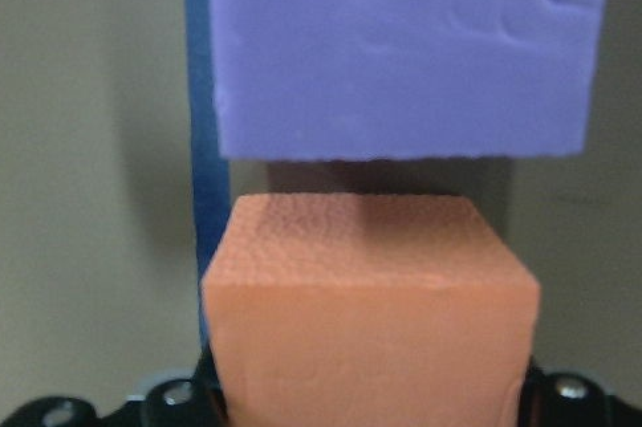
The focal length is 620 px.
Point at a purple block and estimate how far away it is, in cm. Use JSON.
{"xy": [406, 11], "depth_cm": 9.3}
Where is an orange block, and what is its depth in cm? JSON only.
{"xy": [372, 318], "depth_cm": 10.6}
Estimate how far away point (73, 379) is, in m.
0.182
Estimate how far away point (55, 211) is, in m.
0.169
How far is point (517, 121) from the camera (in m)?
0.097
